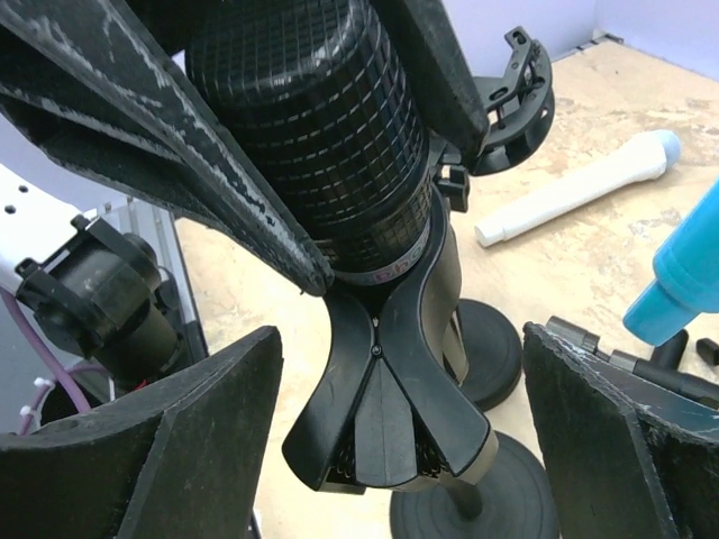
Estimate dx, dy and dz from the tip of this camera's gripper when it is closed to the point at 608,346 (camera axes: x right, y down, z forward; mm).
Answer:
(190, 34, 230)

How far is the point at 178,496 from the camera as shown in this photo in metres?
0.08

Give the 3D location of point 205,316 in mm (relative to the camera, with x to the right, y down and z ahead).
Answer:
(-155, 47, 508)

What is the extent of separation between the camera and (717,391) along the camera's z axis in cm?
30.9

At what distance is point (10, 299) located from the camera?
0.38 m

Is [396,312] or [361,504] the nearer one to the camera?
[396,312]

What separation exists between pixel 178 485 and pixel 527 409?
326 mm

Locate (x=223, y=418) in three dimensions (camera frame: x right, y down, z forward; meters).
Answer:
(-0.028, 0.030, 0.102)

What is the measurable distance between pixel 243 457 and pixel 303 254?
5.2 cm

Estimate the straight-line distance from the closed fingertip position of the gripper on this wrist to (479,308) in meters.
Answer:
0.29

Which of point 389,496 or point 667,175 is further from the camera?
point 667,175

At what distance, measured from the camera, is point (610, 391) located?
8.7 centimetres

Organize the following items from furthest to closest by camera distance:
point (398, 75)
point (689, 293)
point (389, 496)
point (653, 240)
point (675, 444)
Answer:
point (653, 240) > point (389, 496) > point (689, 293) > point (398, 75) > point (675, 444)

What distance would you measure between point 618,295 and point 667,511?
1.281 ft

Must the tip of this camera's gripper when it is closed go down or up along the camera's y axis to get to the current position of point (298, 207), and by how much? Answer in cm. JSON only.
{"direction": "up", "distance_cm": 4.1}

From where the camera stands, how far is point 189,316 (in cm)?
50.5

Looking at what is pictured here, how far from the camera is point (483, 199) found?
1.759ft

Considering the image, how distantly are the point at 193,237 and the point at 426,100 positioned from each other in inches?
21.23

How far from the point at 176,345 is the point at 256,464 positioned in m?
0.36

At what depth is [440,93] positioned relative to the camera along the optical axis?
0.355 feet

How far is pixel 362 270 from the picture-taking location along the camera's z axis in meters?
0.13

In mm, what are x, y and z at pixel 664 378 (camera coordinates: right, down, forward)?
(216, 78, 324)

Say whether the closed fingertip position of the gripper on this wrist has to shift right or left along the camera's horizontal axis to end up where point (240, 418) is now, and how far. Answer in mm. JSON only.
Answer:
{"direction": "left", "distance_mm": 38}

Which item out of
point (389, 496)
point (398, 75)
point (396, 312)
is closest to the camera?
point (398, 75)

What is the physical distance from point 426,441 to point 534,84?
8.80 inches

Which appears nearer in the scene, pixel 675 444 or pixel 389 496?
pixel 675 444

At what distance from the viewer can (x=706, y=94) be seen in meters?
0.58
